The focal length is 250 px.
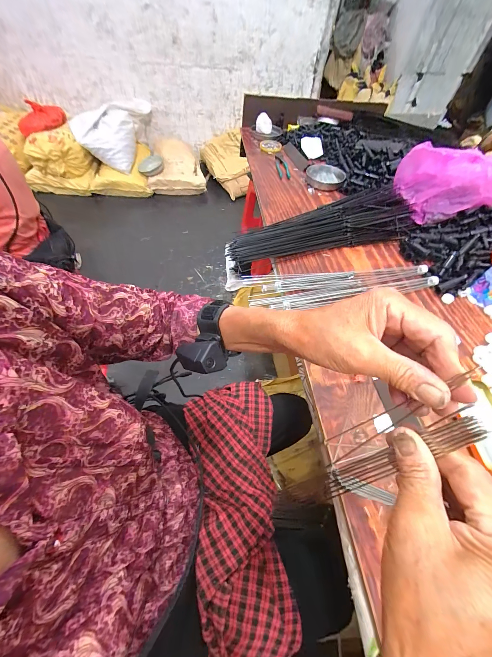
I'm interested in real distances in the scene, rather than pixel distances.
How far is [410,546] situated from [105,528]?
0.22m

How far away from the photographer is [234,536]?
0.44 meters

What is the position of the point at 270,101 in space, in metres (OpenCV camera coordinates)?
(0.098, -0.913, 1.027)

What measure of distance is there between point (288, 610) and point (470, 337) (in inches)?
23.85

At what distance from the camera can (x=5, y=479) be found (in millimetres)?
130

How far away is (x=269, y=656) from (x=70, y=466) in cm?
48.0

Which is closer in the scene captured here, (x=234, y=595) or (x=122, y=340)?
(x=122, y=340)

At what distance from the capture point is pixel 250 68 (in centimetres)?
182.4

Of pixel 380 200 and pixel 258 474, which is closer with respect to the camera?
pixel 258 474

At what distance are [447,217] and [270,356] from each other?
819 millimetres

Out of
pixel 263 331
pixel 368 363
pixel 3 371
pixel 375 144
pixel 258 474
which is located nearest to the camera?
pixel 3 371

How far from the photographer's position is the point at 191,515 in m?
0.41

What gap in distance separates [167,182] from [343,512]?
2.30 m

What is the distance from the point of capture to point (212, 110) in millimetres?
2109

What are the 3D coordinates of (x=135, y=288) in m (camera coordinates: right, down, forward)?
(-0.134, -0.049, 0.311)

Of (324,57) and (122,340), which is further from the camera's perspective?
(324,57)

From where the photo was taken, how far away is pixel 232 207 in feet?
6.66

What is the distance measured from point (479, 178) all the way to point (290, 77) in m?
2.10

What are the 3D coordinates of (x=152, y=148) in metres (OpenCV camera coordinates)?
(-0.755, -1.452, 2.062)

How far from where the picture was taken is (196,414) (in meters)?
0.55

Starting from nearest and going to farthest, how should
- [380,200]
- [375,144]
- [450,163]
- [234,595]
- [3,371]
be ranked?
[3,371] → [234,595] → [450,163] → [380,200] → [375,144]

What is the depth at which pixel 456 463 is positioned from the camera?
0.523 ft

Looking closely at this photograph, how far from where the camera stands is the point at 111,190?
1.92 m
